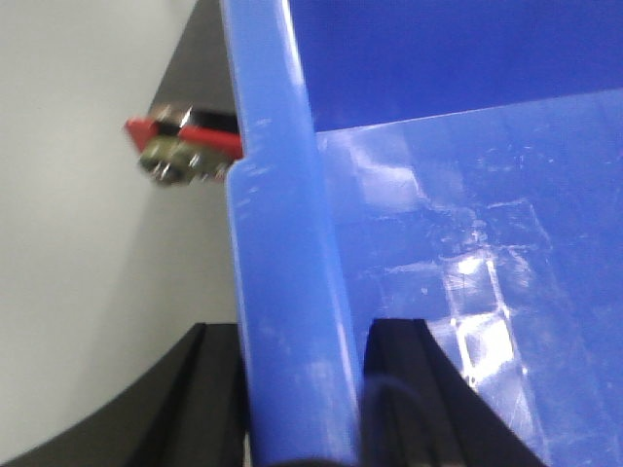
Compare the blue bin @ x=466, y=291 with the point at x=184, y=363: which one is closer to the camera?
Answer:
point at x=184, y=363
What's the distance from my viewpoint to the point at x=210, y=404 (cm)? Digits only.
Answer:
8.5
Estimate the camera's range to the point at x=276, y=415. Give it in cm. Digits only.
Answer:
9.1
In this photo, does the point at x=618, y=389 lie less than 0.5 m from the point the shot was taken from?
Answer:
yes
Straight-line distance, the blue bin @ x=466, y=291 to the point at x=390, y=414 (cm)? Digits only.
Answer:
20.3
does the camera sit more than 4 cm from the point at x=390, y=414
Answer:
yes
